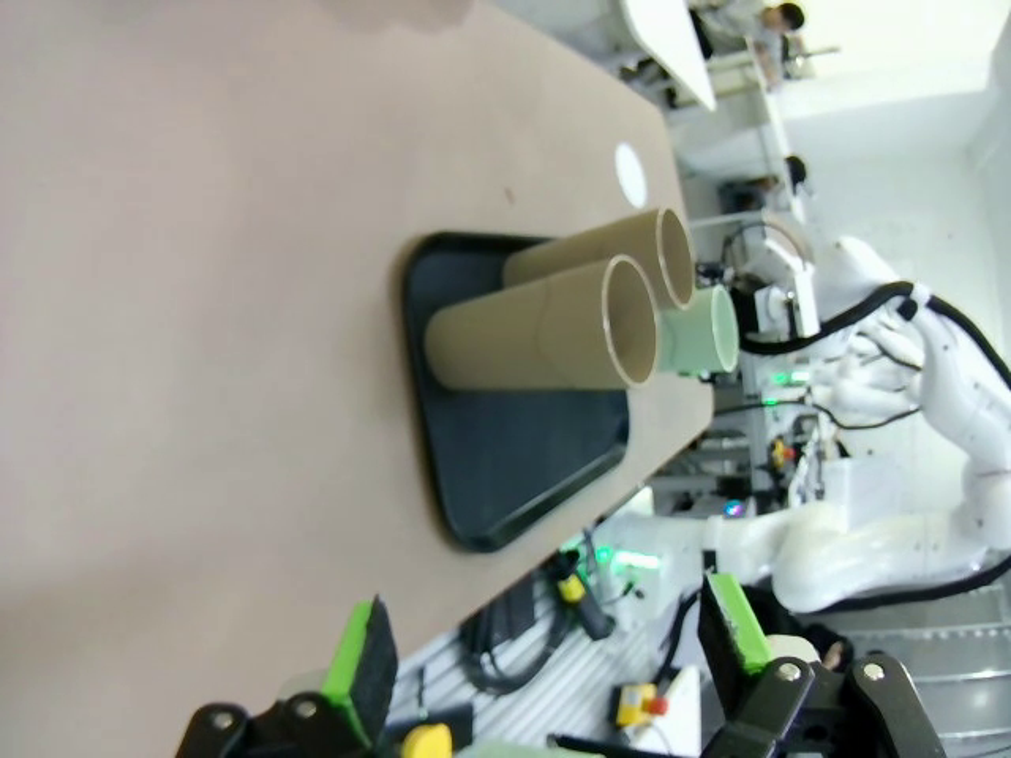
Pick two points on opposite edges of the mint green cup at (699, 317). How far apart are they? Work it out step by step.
True size: about 8.1 cm
Edges: (699, 289), (699, 371)
Size in the image = 371 - 289 = 82 px
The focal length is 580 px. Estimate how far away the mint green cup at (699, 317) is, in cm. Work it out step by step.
Depth = focal length * true size / size in the image = 580 * 8.1 / 82 = 57.3 cm
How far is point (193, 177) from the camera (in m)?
0.287
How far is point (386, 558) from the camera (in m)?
0.387
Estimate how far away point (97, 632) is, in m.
0.220
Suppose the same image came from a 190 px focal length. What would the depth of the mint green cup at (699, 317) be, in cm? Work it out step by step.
Depth = focal length * true size / size in the image = 190 * 8.1 / 82 = 18.8 cm
